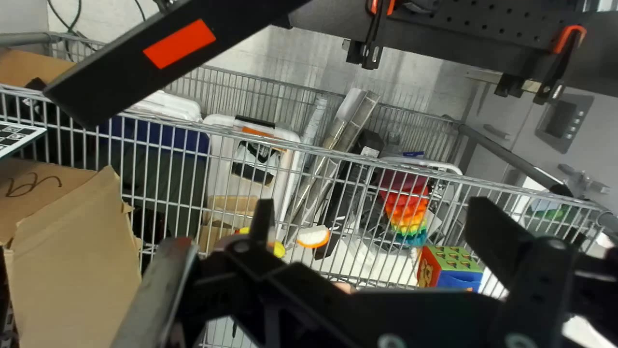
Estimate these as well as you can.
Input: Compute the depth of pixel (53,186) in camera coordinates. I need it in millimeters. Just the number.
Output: 535
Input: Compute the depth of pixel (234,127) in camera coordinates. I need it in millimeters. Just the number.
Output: 998
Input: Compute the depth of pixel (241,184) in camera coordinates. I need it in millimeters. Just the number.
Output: 1078
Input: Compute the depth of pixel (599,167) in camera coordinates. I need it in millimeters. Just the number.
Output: 717
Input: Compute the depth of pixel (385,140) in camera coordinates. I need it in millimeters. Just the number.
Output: 1236
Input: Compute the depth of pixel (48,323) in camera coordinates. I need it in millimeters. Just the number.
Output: 493
